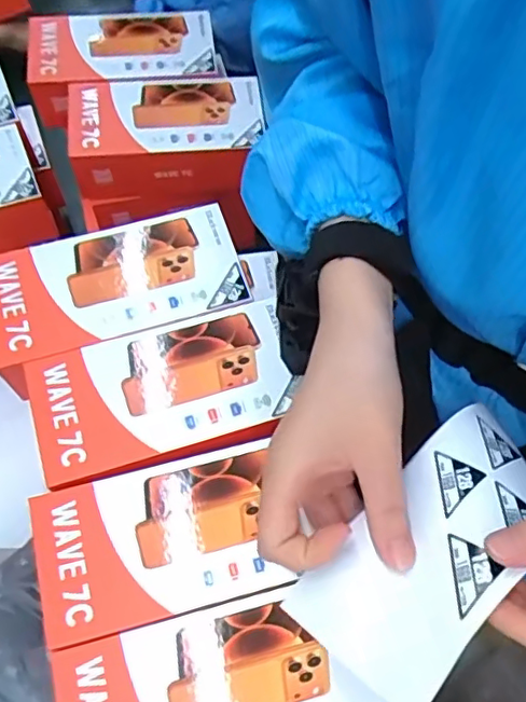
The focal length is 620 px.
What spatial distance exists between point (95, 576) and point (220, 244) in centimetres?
25.0

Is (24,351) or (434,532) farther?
(24,351)

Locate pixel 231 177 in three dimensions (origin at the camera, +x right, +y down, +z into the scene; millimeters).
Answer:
(-30, -167, 619)

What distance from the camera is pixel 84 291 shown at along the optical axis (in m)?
0.451

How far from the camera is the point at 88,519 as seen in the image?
1.237 ft

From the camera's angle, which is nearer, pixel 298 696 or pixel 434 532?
pixel 434 532

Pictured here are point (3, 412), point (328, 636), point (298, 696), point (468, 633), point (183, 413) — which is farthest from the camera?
point (3, 412)

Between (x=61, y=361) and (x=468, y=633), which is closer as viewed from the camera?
(x=468, y=633)

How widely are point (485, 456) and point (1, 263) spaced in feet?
1.174

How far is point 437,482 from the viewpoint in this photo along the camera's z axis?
0.976 ft

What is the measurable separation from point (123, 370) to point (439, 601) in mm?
258

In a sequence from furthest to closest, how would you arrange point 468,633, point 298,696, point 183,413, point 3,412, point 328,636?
point 3,412
point 183,413
point 298,696
point 328,636
point 468,633

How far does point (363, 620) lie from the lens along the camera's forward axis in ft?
0.865

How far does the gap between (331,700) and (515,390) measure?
22.5 cm

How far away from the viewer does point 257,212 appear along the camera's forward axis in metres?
0.389

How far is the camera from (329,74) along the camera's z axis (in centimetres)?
36.9

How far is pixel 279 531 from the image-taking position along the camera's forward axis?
0.274 m

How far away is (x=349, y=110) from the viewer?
0.356 metres

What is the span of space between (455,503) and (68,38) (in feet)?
2.016

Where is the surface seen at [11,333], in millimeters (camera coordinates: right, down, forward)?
(-173, -10, 438)

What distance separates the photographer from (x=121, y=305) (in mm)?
446

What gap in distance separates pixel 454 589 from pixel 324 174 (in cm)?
22.1

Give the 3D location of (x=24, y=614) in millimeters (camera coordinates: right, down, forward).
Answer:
(-165, 183, 423)
